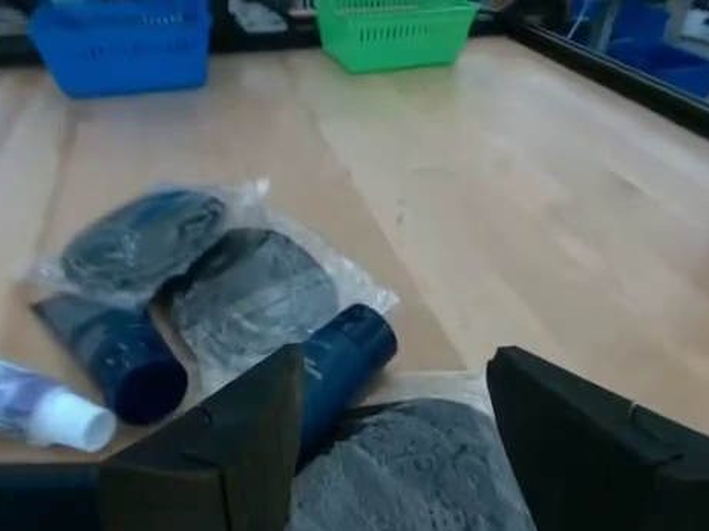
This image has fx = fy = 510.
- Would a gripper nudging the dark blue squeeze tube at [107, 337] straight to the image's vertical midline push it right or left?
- Right.
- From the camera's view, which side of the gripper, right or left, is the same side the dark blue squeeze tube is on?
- Left.
